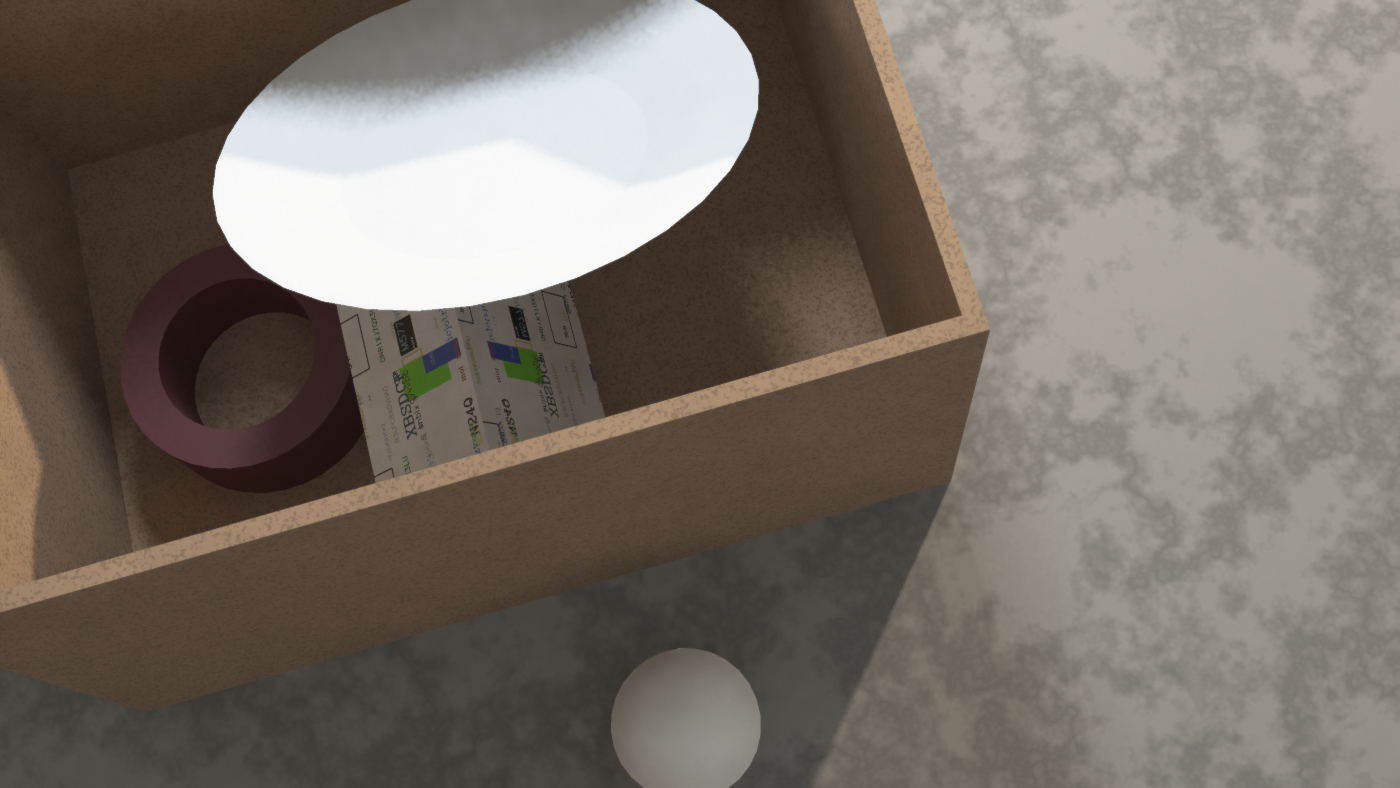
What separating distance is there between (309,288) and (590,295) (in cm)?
22.4

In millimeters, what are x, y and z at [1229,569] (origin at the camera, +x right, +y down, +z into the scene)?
(247, 82, 788)

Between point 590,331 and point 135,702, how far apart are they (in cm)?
27.7

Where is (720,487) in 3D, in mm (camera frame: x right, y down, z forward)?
(9, 39, 705)

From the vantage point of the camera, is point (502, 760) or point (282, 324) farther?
point (282, 324)

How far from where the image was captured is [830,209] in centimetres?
85.4

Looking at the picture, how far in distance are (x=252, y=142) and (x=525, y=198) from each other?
129mm

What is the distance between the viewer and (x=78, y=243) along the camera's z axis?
0.878m

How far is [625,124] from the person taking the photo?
28.44 inches

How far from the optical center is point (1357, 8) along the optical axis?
0.867m

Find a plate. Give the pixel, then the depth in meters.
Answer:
[483, 147], 0.726 meters

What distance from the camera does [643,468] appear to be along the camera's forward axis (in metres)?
0.648

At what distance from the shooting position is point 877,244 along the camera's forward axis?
30.35 inches

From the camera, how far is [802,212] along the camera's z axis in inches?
33.64

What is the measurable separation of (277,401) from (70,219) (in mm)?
151

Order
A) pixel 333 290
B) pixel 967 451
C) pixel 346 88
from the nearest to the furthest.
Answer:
pixel 333 290 < pixel 346 88 < pixel 967 451

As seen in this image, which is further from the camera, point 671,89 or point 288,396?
point 288,396

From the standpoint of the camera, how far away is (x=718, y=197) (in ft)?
2.823
